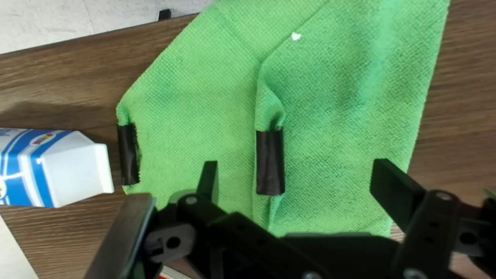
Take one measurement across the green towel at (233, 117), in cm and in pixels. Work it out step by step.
True size ≈ 21.5 cm
Endpoints: (118, 117), (420, 117)
Apparent size = 420 - 118 = 302 px
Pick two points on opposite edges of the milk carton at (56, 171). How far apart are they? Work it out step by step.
True size ≈ 5.6 cm
Endpoints: (56, 130), (56, 207)
Apparent size = 207 - 130 = 77 px
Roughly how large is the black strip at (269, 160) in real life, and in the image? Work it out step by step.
True size ≈ 4.8 cm
Endpoints: (269, 131), (270, 195)
Apparent size = √((270 - 269)² + (195 - 131)²) = 64 px
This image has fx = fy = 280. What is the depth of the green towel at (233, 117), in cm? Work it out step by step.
Depth = focal length · true size / apparent size = 280 · 21.5 / 302 = 19.9 cm
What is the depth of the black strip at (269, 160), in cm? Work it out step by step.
Depth = focal length · true size / apparent size = 280 · 4.8 / 64 = 21.0 cm
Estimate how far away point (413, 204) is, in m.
0.124
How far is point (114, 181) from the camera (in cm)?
23.3
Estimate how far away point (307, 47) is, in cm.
18.4
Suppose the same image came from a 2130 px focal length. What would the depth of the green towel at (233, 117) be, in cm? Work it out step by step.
Depth = focal length · true size / apparent size = 2130 · 21.5 / 302 = 151.6 cm
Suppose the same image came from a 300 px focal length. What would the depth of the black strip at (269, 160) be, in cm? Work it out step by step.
Depth = focal length · true size / apparent size = 300 · 4.8 / 64 = 22.5 cm
